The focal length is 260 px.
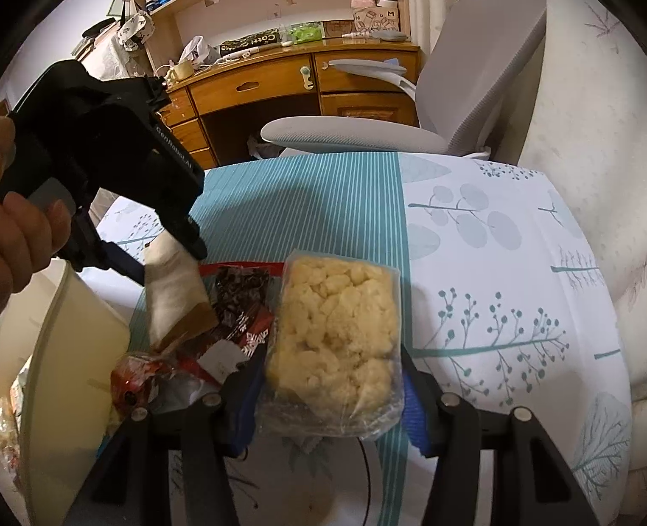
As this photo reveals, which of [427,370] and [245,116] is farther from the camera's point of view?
[245,116]

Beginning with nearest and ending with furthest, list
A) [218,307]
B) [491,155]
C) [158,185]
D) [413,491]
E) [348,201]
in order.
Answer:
[413,491], [158,185], [218,307], [348,201], [491,155]

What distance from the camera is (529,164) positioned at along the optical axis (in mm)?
252

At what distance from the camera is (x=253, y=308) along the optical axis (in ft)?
0.486

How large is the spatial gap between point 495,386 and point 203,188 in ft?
0.685

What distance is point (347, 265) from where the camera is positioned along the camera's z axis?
0.139 m

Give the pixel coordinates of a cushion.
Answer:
(605, 180)

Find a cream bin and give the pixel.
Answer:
(54, 350)

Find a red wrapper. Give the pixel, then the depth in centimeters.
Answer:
[138,375], 12.1 centimeters

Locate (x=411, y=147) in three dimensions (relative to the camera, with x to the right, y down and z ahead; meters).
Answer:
(0.099, -0.133, 0.263)

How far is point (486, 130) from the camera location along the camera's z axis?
1.058 ft

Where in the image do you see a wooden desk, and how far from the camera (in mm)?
(287,82), 726 mm

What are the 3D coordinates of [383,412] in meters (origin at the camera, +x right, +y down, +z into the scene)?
(0.024, 0.060, 0.091)

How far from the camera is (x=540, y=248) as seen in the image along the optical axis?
16.7cm

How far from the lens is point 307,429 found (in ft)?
0.306

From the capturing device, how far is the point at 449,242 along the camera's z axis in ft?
0.597

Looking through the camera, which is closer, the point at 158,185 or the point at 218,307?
the point at 158,185

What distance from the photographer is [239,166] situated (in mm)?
288

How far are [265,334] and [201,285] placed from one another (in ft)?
0.181

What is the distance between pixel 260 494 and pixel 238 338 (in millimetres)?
94

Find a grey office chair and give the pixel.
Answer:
(372, 133)

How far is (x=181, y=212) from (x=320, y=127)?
205mm

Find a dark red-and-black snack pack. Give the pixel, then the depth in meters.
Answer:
(245,303), 0.150 meters
